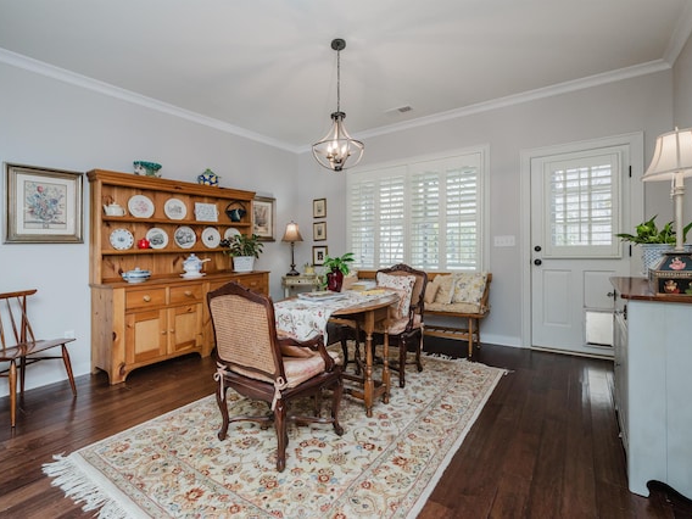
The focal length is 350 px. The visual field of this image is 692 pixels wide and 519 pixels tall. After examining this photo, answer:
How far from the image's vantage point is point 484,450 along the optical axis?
6.96ft

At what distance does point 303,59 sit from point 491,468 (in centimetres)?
341

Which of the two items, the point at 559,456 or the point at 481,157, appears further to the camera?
the point at 481,157

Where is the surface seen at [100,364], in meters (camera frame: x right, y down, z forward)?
(-2.35, 1.01, 3.33)

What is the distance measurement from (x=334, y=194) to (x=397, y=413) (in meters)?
3.82

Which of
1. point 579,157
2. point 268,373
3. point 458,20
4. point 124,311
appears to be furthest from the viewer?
point 579,157

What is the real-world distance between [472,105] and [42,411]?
5.17m

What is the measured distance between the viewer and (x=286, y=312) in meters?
2.18

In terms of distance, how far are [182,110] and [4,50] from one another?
1.61m

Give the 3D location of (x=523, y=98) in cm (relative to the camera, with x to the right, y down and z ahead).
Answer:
(202, -184, 410)

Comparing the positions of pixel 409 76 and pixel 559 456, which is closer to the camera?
pixel 559 456

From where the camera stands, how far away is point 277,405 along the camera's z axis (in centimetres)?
188

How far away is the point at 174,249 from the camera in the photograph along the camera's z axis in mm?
3987

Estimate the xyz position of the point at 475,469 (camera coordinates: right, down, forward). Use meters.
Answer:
(0.70, 1.14, 1.93)

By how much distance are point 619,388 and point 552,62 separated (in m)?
2.90

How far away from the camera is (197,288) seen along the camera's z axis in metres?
3.88

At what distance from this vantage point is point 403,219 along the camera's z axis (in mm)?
4963

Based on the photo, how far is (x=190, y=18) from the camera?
2605 mm

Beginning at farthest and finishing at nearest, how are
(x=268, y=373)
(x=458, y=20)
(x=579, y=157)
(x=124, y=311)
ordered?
1. (x=579, y=157)
2. (x=124, y=311)
3. (x=458, y=20)
4. (x=268, y=373)

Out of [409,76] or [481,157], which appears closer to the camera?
[409,76]

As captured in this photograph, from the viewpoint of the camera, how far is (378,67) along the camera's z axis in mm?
3392

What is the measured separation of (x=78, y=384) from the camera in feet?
10.3

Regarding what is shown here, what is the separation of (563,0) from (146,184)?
12.9 ft
